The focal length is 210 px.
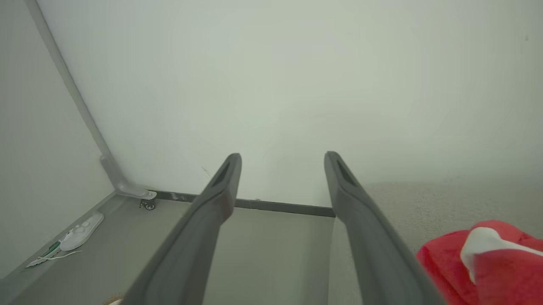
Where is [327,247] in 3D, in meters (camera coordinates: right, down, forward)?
(0.175, 0.300, 0.642)

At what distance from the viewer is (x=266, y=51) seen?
506 millimetres

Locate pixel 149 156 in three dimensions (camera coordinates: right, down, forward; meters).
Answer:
(-0.471, 0.024, 0.806)

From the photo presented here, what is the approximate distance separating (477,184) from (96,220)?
1297mm

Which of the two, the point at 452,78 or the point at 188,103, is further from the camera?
the point at 188,103

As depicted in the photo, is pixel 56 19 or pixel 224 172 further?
pixel 56 19

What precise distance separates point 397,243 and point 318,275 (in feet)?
1.99

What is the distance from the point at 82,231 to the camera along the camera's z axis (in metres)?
0.76

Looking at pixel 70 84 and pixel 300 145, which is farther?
pixel 70 84

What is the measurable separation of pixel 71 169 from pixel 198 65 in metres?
0.62

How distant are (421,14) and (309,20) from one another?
21.5 centimetres

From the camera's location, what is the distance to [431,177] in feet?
1.86

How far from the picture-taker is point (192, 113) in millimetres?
656

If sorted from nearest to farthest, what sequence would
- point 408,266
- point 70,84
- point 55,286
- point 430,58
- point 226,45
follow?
point 408,266 → point 430,58 → point 226,45 → point 55,286 → point 70,84

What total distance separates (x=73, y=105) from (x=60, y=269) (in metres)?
0.57

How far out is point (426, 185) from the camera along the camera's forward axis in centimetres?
36.7

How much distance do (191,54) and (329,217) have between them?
0.67 m

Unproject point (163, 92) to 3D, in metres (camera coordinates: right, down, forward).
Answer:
(-0.335, -0.180, 0.644)

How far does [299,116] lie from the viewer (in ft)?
1.88

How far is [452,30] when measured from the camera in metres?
0.39

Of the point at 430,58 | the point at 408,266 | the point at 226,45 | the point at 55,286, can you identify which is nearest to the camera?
the point at 408,266

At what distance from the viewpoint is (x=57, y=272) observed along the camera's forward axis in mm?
652

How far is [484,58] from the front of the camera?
0.40m
